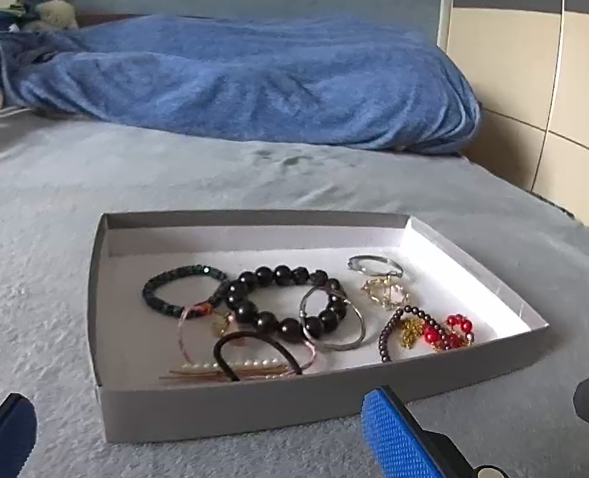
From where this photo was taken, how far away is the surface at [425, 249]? approximately 387 millimeters
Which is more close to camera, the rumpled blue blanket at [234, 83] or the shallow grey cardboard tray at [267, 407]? the shallow grey cardboard tray
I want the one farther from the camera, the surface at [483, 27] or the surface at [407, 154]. the surface at [483, 27]
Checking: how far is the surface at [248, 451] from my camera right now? approximately 165 millimeters
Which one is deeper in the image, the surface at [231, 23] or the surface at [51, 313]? the surface at [231, 23]
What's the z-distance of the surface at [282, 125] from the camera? approximately 981 millimeters
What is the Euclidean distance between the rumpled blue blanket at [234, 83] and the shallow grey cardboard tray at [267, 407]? approximately 918 millimeters
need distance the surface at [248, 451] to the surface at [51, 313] approximately 155 millimeters
